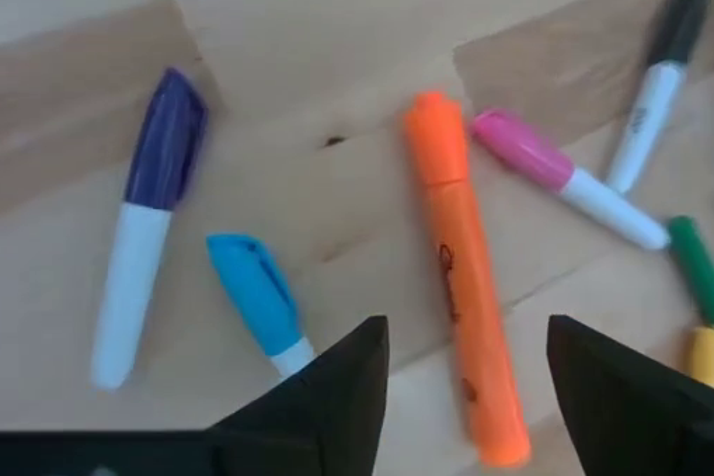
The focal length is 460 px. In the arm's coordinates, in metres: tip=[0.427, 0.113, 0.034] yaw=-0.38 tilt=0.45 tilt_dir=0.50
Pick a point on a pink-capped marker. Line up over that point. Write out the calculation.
Pink-capped marker: at (535, 152)
Spot straight below the gripper: (415, 303)
Error right in the picture ≈ 0.039 m
Error up in the picture ≈ 0.051 m
Picture right, in the arm's axes = (cos(yaw), sin(yaw)) = (cos(-0.38), sin(-0.38)) = (0.929, -0.371)
Picture up, in the arm's axes = (-sin(yaw), cos(yaw)) = (0.371, 0.929)
Move = error right · picture right + error up · picture up = 0.039 · (0.929, -0.371) + 0.051 · (0.371, 0.929) = (0.055, 0.033) m
Target = tip + move = (0.427, 0.113) + (0.055, 0.033) = (0.482, 0.146) m
Length of the move = √(0.055² + 0.033²) = 0.064 m
Already lined up (within 0.02 m)? 0.064 ≥ 0.02, so no
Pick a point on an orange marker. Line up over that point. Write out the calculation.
Orange marker: at (462, 330)
Spot straight below the gripper: (415, 303)
Error right in the picture ≈ 0.012 m
Error up in the picture ≈ -0.008 m
Picture right, in the arm's axes = (cos(yaw), sin(yaw)) = (cos(-0.38), sin(-0.38)) = (0.929, -0.371)
Picture up, in the arm's axes = (-sin(yaw), cos(yaw)) = (0.371, 0.929)
Move = error right · picture right + error up · picture up = 0.012 · (0.929, -0.371) + (-0.008) · (0.371, 0.929) = (0.008, -0.012) m
Target = tip + move = (0.427, 0.113) + (0.008, -0.012) = (0.435, 0.101) m
Length of the move = √(0.008² + (-0.012)²) = 0.014 m
Already lined up (within 0.02 m)? 0.014 < 0.02, so yes
